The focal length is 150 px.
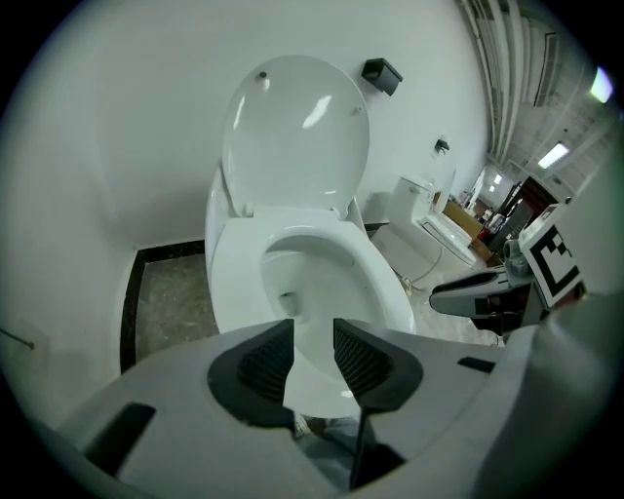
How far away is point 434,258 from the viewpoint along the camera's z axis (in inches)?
30.29

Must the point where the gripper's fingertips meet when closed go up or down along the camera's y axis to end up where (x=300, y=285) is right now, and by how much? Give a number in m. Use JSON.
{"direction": "down", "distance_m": 0.070}

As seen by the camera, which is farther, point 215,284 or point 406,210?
point 406,210

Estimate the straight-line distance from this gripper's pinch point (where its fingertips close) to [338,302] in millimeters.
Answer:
317

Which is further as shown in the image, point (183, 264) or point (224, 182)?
point (183, 264)

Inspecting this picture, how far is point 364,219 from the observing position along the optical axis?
1.245m

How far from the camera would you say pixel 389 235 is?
106.6 centimetres

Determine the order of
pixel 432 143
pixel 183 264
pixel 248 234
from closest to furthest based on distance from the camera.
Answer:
1. pixel 248 234
2. pixel 183 264
3. pixel 432 143

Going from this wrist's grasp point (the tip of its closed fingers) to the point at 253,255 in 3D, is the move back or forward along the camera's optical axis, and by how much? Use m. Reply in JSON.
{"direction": "forward", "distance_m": 0.137}

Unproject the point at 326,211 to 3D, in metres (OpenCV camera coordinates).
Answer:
(0.041, -0.106, 0.409)

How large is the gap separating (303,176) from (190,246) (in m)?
0.679

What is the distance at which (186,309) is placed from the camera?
0.472m

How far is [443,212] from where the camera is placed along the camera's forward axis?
1.579m

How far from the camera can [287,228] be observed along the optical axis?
324 mm

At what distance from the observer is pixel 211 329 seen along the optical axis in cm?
45.3

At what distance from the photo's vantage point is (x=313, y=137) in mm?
310

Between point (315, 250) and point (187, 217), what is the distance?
60.2cm

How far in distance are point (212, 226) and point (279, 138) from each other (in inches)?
9.32

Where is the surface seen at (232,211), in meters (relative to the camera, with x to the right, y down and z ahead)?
(-0.178, -0.084, 0.304)

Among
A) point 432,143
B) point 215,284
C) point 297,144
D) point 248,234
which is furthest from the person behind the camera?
point 432,143

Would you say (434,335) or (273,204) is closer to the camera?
(273,204)

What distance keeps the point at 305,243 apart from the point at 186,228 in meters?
0.608

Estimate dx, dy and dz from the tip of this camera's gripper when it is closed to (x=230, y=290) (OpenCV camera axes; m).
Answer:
(-0.123, 0.007, 0.079)

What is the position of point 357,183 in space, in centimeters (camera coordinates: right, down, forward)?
(13.4, -19.0, 40.3)

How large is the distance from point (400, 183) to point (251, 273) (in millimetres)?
1043

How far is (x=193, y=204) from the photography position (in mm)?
523

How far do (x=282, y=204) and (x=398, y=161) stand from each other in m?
1.074
